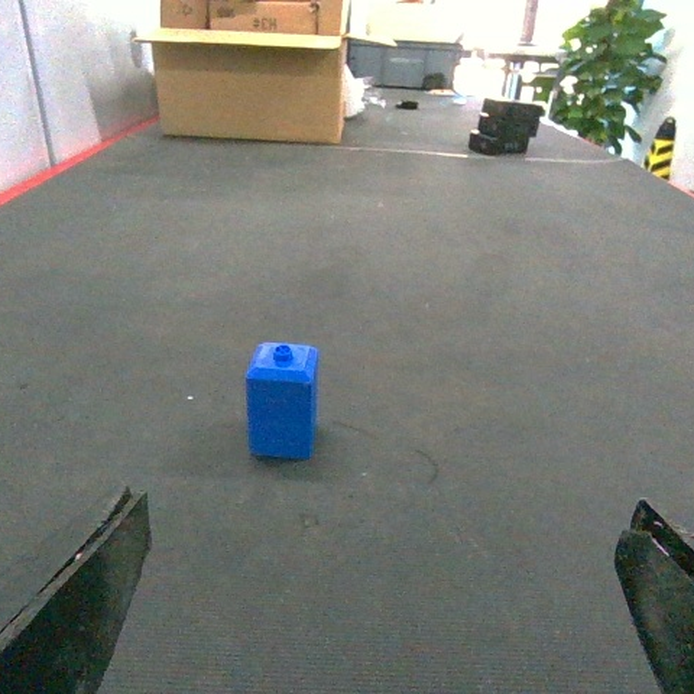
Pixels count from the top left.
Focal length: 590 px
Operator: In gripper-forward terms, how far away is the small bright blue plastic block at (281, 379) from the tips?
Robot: Looks like 255 millimeters.
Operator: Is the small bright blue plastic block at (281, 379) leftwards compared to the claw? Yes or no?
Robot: yes
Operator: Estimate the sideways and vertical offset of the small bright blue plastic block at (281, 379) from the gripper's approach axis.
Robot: You'd move 46 millimeters left and 139 millimeters down.
